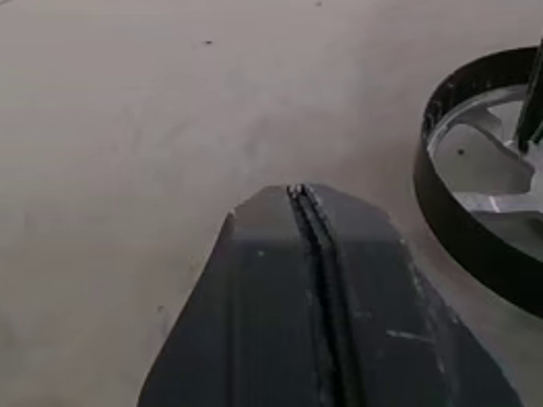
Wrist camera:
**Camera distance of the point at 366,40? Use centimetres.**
25.0 centimetres.

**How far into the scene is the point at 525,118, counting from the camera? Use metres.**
0.194 metres.

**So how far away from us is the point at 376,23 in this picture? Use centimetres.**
25.7 centimetres.

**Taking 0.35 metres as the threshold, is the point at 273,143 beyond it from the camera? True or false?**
False.

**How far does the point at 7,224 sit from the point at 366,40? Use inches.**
4.8 inches.

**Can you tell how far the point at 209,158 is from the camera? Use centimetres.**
20.9 centimetres.

